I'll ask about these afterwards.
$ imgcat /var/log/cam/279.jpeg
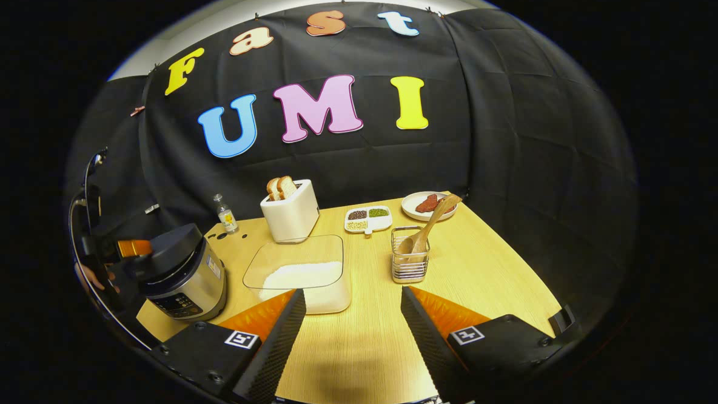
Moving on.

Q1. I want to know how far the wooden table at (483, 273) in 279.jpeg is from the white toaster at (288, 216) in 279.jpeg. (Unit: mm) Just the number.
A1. 541

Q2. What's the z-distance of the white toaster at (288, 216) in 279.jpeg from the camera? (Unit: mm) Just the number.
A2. 542

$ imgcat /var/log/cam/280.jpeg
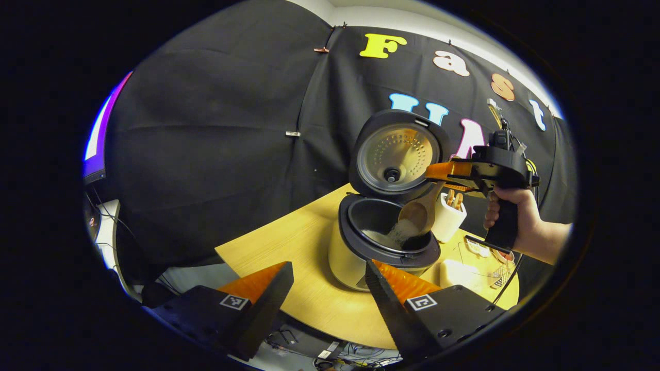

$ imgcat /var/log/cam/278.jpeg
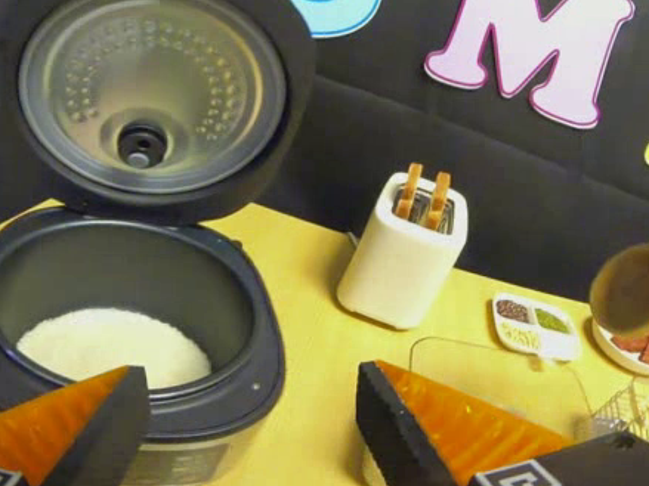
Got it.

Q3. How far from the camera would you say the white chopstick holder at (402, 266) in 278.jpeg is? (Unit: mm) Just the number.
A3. 593

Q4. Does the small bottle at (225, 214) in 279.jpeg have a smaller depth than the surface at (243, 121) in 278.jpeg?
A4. Nope.

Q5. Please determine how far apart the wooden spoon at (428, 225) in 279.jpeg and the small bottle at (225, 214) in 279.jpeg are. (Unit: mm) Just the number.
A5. 727

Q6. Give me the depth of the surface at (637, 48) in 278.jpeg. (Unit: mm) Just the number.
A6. 705

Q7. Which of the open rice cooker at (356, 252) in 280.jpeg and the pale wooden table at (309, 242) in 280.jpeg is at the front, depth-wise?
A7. open rice cooker

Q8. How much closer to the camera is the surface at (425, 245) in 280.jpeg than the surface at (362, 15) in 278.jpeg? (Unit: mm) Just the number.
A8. 435

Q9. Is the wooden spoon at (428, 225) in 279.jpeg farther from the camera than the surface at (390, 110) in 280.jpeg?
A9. Yep.

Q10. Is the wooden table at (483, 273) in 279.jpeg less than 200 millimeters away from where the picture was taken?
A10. Nope.

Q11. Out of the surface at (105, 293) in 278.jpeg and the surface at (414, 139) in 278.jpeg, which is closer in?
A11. surface at (105, 293) in 278.jpeg

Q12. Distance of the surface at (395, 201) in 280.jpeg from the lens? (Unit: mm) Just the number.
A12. 443

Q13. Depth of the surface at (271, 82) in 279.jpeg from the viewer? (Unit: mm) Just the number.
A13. 631

